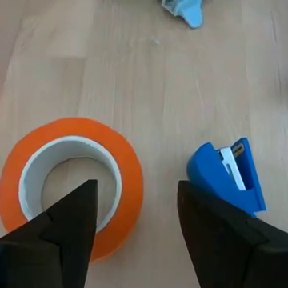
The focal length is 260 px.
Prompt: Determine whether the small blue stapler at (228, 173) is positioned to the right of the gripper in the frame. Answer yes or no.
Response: Yes

